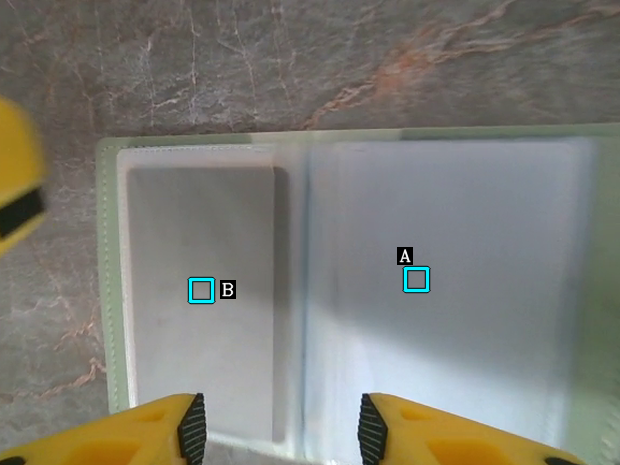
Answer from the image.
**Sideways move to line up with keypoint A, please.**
Right: 3.6 cm.

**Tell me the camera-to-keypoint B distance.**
14.0 cm.

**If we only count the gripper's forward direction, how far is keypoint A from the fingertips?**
2.9 cm.

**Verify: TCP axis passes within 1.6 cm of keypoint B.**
No.

